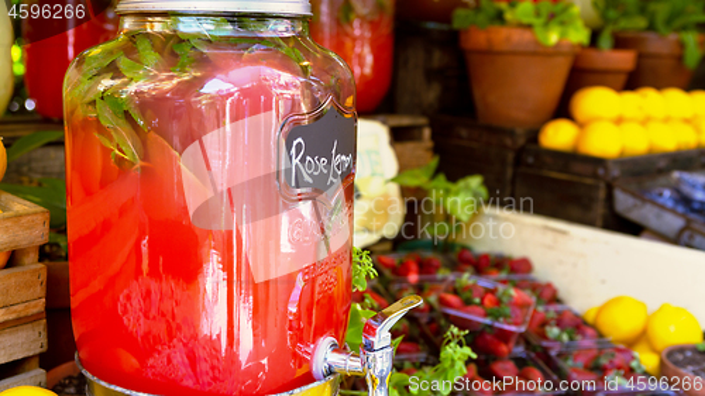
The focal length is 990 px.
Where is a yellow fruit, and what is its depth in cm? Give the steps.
Location: (595, 104)
Edge pixels: (570, 107), (621, 102)
Size in pixels = √((621 − 570)² + (107 − 102)²) = 51 px
Physical size ≈ 7.2 cm
Distance from the camera = focal length × physical size ÷ size in pixels = 990 × 7.2 ÷ 51 = 139.8 cm
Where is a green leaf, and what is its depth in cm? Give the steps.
Location: (119, 128)
Edge pixels: (100, 99), (138, 162)
Size in pixels = √((138 − 100)² + (162 − 99)²) = 74 px
Physical size ≈ 5.5 cm
Distance from the camera = focal length × physical size ÷ size in pixels = 990 × 5.5 ÷ 74 = 73.6 cm
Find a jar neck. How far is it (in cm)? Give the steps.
Location: (216, 24)
Edge pixels: (120, 21), (308, 27)
Size in pixels = √((308 − 120)² + (27 − 21)²) = 188 px
Physical size ≈ 14.2 cm
Distance from the camera = focal length × physical size ÷ size in pixels = 990 × 14.2 ÷ 188 = 74.8 cm
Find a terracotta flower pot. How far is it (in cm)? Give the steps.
Location: (515, 75)
Edge pixels: (460, 38), (557, 103)
Size in pixels = √((557 − 460)² + (103 − 38)²) = 117 px
Physical size ≈ 16.8 cm
Distance from the camera = focal length × physical size ÷ size in pixels = 990 × 16.8 ÷ 117 = 142.2 cm
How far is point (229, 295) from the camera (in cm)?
73.4
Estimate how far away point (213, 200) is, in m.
0.728
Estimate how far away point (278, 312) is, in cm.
74.5
